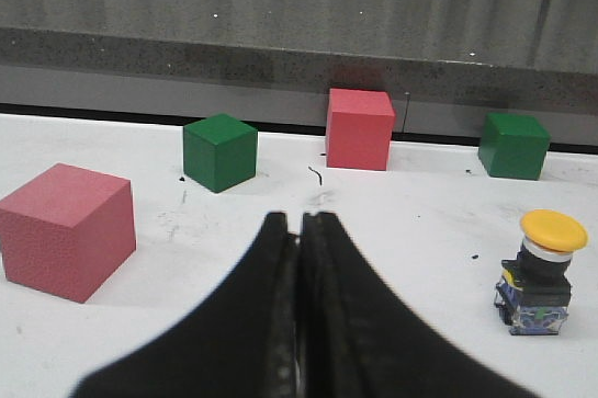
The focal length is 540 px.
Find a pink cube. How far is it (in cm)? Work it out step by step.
Position in the image: (66, 229)
Edge pixels: (48, 291), (78, 168)
Size in pixels = √((78 - 48)² + (291 - 168)²) = 127 px
True size ≈ 8.1 cm
Depth = focal length · true size / size in pixels = 540 · 8.1 / 127 = 34.4 cm
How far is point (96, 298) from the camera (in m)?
0.347
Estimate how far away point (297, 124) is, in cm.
59.2
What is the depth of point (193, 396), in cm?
5.4
